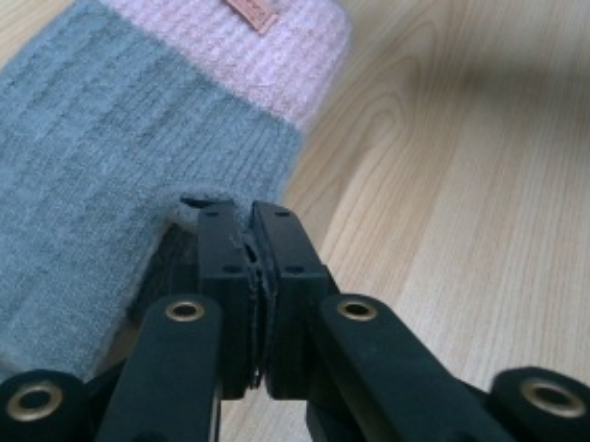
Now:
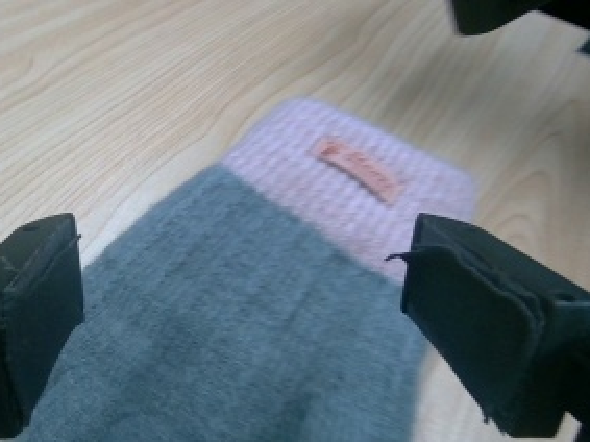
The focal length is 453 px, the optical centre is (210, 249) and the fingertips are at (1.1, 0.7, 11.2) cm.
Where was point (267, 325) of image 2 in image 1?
[121, 141]
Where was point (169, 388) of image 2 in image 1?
[26, 208]
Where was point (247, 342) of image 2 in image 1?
[98, 157]
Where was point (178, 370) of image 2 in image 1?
[34, 190]
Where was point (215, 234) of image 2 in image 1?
[78, 61]
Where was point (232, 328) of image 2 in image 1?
[84, 145]
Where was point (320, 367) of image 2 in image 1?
[176, 175]
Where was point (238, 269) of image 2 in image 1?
[97, 93]
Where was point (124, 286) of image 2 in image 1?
out of view
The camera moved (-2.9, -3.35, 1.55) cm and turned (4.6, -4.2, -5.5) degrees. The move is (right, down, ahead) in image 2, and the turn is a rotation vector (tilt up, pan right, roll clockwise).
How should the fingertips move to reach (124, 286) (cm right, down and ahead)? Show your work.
Same point in image 1: out of view, so can't triangulate
Depth by eye ~ 15.0 cm
Right of the camera = (x - centre x) * depth / focal length = (124 - 210) * 15.0 / 453 = -2.8 cm
Down from the camera = (y - centre y) * depth / focal length = (286 - 249) * 15.0 / 453 = 1.2 cm
Offset = (right, down, depth) - fingertips = (-2.8, 1.2, 15.0) - (1.1, 0.7, 11.2) = (-3.9, 0.5, 3.8) cm
Would the fingertips close on that exact spot? no
